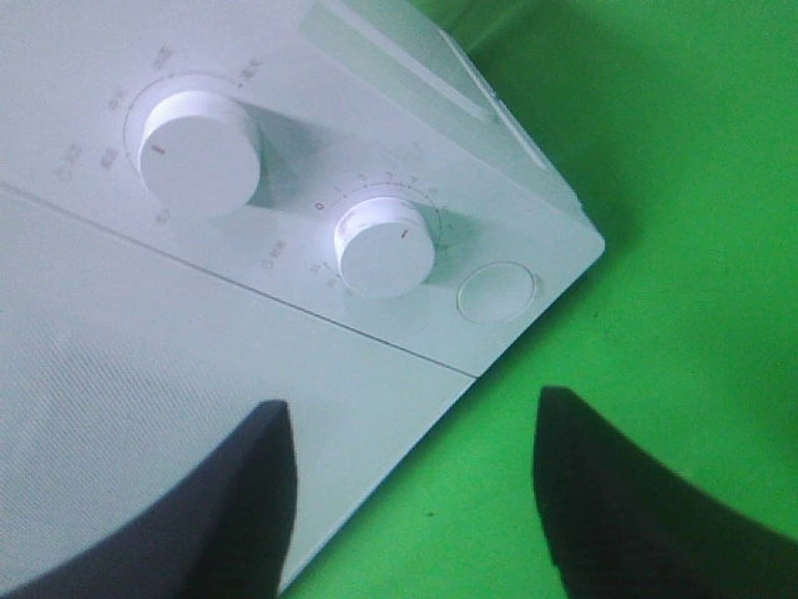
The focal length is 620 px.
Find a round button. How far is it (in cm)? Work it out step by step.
Location: (495, 293)
Edge pixels: (461, 311), (532, 275)
Span in the image = √((532 − 461)² + (311 − 275)²) = 80 px
True span ≈ 3.4 cm
Distance from the camera = focal length × true span / span in the image = 620 × 3.4 / 80 = 26.4 cm
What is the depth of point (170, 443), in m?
0.279
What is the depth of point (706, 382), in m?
0.218
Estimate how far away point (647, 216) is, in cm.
26.6
